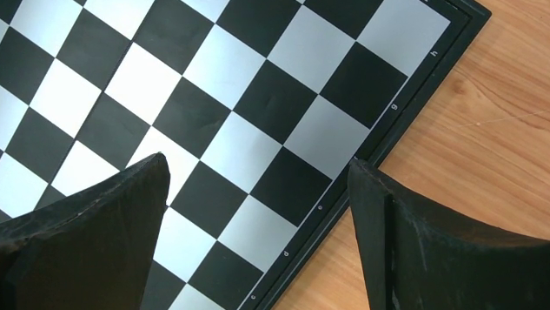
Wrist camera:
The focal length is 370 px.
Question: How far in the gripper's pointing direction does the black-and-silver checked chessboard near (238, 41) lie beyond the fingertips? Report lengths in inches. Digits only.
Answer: 3.4

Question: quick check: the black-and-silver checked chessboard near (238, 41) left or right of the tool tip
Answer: left

